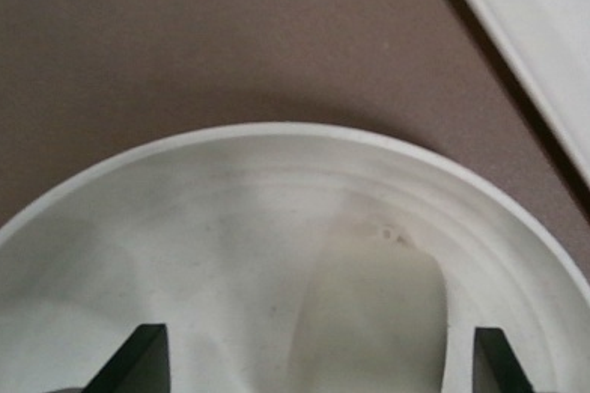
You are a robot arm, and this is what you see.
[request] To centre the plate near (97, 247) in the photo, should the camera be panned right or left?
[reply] Left.
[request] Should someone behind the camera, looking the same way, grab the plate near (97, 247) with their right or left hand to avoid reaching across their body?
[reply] Left.
